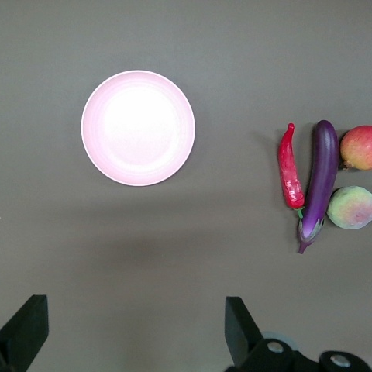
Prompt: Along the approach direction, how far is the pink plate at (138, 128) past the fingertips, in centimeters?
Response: Estimated 39cm.

